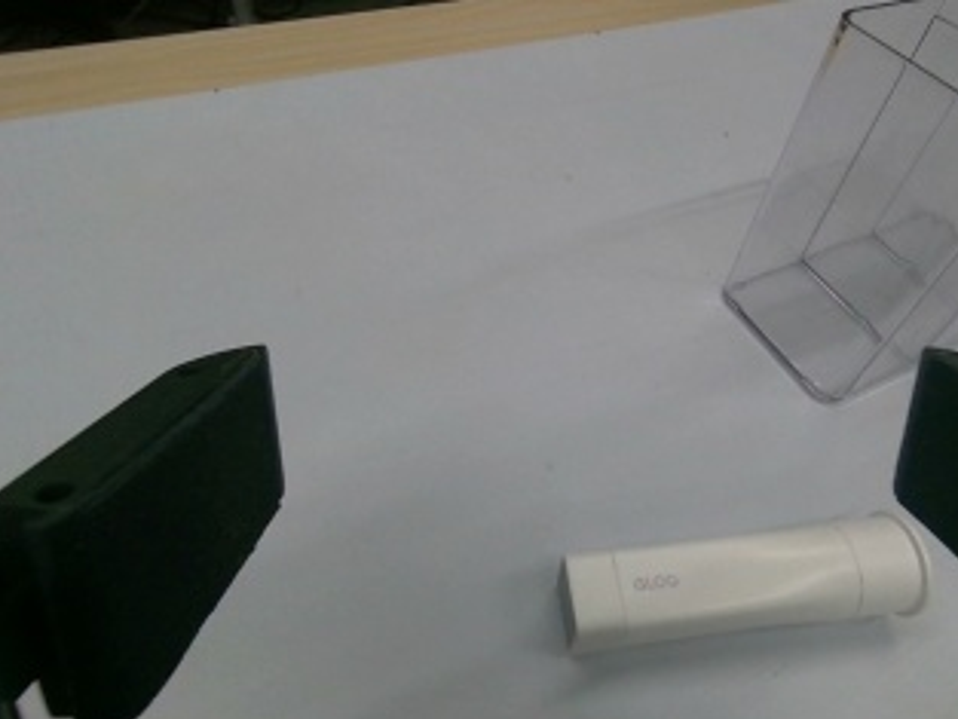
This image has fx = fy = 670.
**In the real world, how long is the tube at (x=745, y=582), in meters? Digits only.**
0.090

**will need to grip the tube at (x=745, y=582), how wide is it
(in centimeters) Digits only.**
2.2

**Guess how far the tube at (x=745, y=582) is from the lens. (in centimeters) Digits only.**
15.8

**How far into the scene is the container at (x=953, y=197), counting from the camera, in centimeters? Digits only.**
16.4

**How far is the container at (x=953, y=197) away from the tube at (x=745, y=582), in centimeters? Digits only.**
10.8

